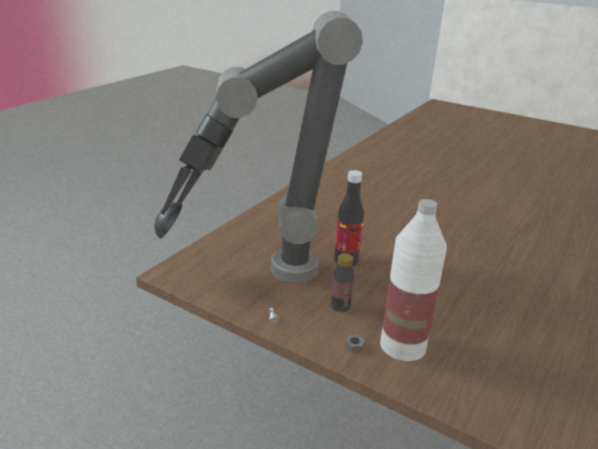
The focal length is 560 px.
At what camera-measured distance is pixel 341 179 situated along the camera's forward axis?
179.7cm

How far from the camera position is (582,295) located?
1.283 m

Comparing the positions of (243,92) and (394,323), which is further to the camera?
(243,92)

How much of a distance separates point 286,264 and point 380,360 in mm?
327

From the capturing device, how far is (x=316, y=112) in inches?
43.36

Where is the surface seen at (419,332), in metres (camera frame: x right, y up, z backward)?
(0.220, -0.198, -1.029)

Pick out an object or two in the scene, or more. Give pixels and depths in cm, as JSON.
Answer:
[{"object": "nut", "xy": [354, 343], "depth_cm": 109.3}, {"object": "bottle", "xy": [350, 220], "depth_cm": 127.8}]

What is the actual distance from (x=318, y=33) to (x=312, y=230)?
1.340 ft

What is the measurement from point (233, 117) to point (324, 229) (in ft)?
1.549

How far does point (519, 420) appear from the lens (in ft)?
3.101

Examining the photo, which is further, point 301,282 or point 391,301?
point 301,282

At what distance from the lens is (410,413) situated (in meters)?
0.966

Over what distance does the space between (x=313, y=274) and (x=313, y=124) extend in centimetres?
35.2

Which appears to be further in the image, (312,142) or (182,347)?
(182,347)

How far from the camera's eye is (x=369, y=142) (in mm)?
2110

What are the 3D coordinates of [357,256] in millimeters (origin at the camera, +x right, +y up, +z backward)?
(140, -77, -1337)

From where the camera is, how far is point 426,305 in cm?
100.1

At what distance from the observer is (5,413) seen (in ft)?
6.790
